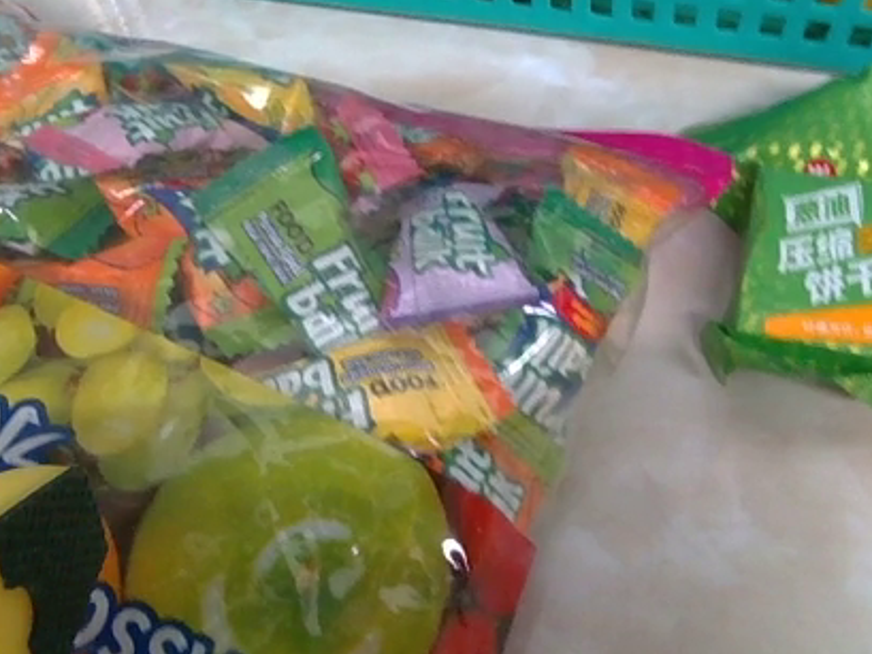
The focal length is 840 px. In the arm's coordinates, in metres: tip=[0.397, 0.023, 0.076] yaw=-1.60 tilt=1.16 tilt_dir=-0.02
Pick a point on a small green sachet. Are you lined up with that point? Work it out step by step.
Small green sachet: at (830, 250)
Spot straight below the gripper: (512, 612)
Gap right in the image ~ 0.063 m
Gap up in the image ~ 0.067 m
Image right, in the arm's axes = (cos(yaw), sin(yaw)) = (cos(-1.60), sin(-1.60)) = (-0.029, -1.000)
Image up, in the arm's axes = (-sin(yaw), cos(yaw)) = (1.000, -0.029)
Move = gap right * image right + gap up * image up = 0.063 * (-0.029, -1.000) + 0.067 * (1.000, -0.029) = (0.065, -0.065) m
Target = tip + move = (0.397, 0.023) + (0.065, -0.065) = (0.462, -0.042) m
Distance to move = sqrt(0.065**2 + (-0.065)**2) = 0.092 m
Lined up (within 0.02 m)? 0.092 >= 0.02, so no
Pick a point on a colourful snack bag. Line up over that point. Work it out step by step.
Colourful snack bag: at (216, 331)
Spot straight below the gripper: (512, 612)
Gap right in the image ~ -0.047 m
Gap up in the image ~ 0.037 m
Image right, in the arm's axes = (cos(yaw), sin(yaw)) = (cos(-1.60), sin(-1.60)) = (-0.029, -1.000)
Image up, in the arm's axes = (-sin(yaw), cos(yaw)) = (1.000, -0.029)
Move = gap right * image right + gap up * image up = -0.047 * (-0.029, -1.000) + 0.037 * (1.000, -0.029) = (0.038, 0.046) m
Target = tip + move = (0.397, 0.023) + (0.038, 0.046) = (0.435, 0.069) m
Distance to move = sqrt(0.038**2 + 0.046**2) = 0.060 m
Lined up before the move (within 0.02 m)? 0.060 >= 0.02, so no
